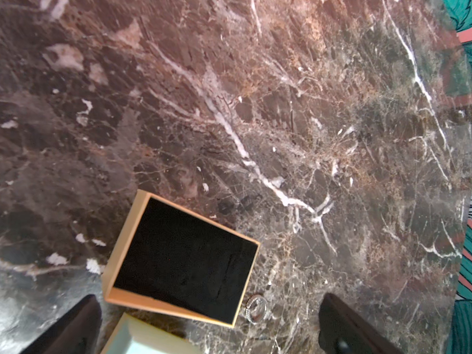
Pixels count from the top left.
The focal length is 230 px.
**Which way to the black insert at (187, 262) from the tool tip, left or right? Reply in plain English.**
The black insert at (187, 262) lies to the gripper's left.

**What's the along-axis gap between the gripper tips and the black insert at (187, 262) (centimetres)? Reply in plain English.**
Counting only the direction the gripper points, the black insert at (187, 262) is ahead of the jaw tips by 2.8 centimetres.

